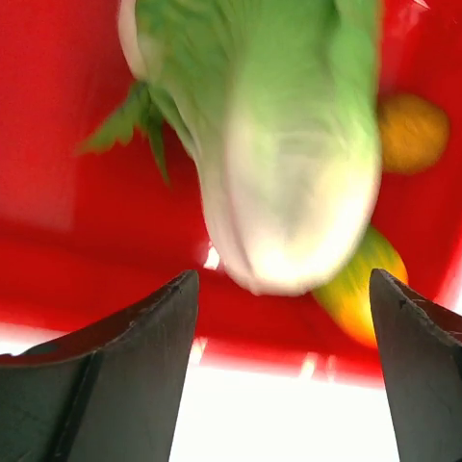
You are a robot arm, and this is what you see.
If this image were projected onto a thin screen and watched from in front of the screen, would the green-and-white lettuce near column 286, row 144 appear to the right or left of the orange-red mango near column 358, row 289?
Left.
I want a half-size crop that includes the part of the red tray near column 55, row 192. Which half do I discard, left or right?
Right.
